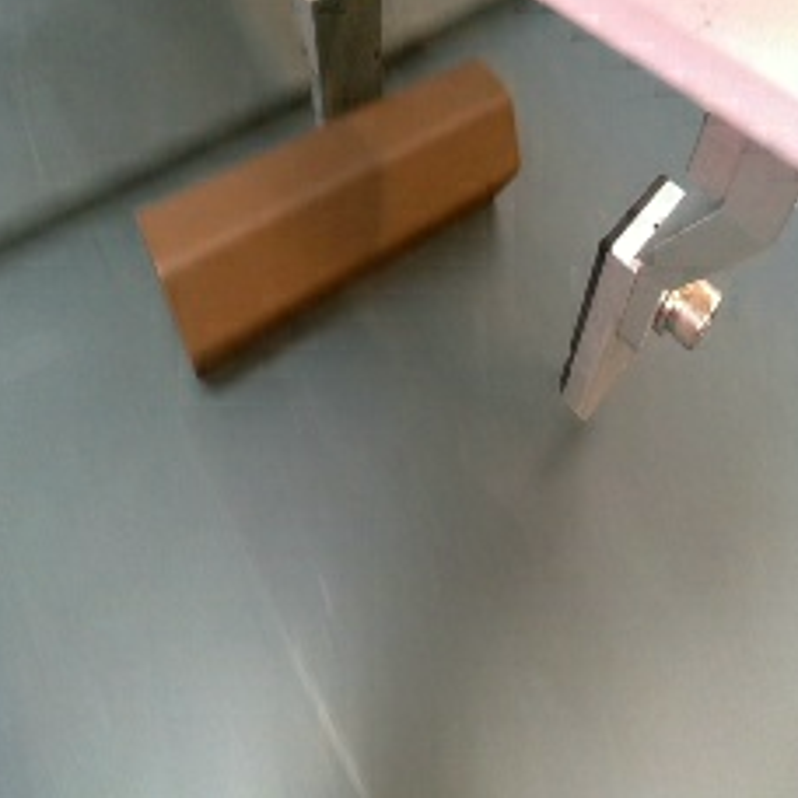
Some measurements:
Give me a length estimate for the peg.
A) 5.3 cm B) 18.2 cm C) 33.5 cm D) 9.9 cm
D) 9.9 cm

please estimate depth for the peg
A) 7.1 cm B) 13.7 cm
B) 13.7 cm

